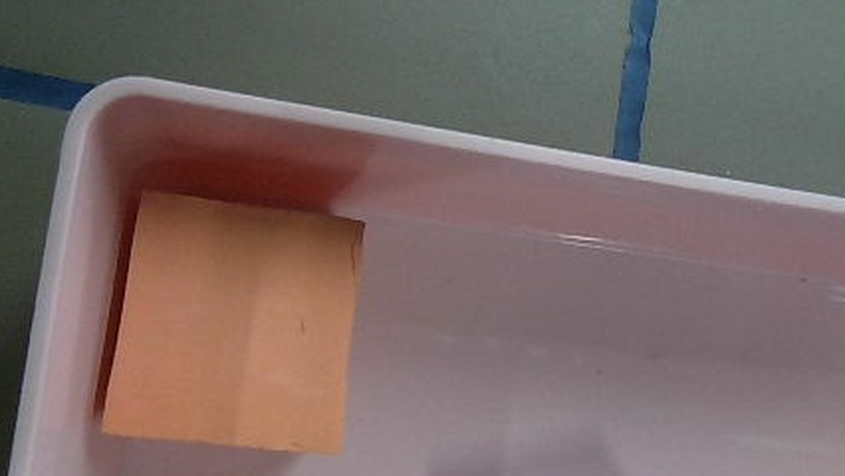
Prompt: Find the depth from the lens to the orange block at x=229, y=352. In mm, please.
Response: Around 242 mm.

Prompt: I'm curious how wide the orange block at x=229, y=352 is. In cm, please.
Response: About 6 cm across.

